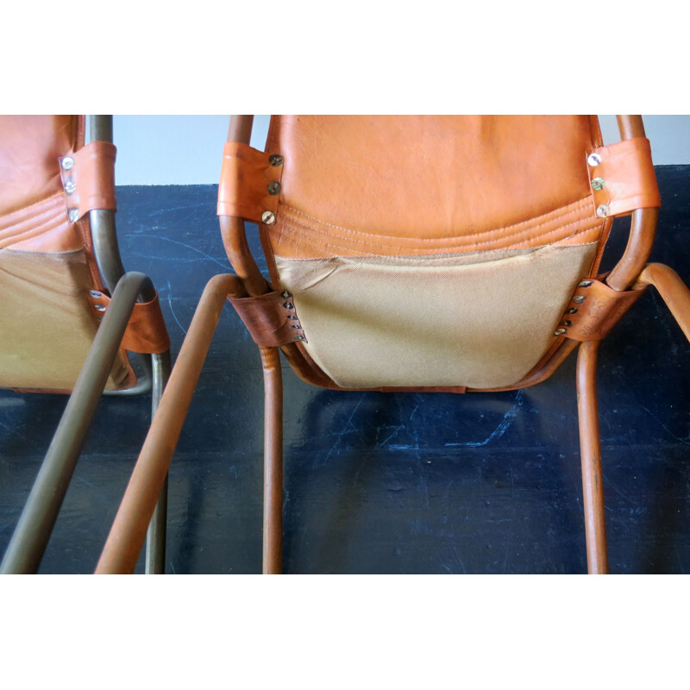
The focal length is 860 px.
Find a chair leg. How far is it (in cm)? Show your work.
Position in the image: (591, 458)
Edges: (586, 342), (598, 573)
Apparent size = √((598 - 586)² + (573 - 342)²) = 231 px
Real size ≈ 28.5 cm
Depth = focal length · real size / apparent size = 860 · 28.5 / 231 = 106.1 cm
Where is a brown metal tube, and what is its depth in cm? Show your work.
Position in the image: (166, 432)
Edges: (111, 572), (225, 274)
Apparent size = √((225 - 111)² + (572 - 274)²) = 319 px
Real size ≈ 26.5 cm
Depth = focal length · real size / apparent size = 860 · 26.5 / 319 = 71.4 cm
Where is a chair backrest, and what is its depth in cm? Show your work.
Position in the image: (433, 243)
Edges: (233, 257), (654, 202)
Apparent size = √((654 - 233)² + (257 - 202)²) = 425 px
Real size ≈ 40.4 cm
Depth = focal length · real size / apparent size = 860 · 40.4 / 425 = 81.8 cm
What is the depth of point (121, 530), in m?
0.666
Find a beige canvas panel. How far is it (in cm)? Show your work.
Position in the image: (433, 315)
Edges: (301, 323), (567, 302)
Apparent size = √((567 - 301)² + (323 - 302)²) = 267 px
Real size ≈ 27.7 cm
Depth = focal length · real size / apparent size = 860 · 27.7 / 267 = 89.2 cm
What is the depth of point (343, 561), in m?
1.145
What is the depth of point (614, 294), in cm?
85.9
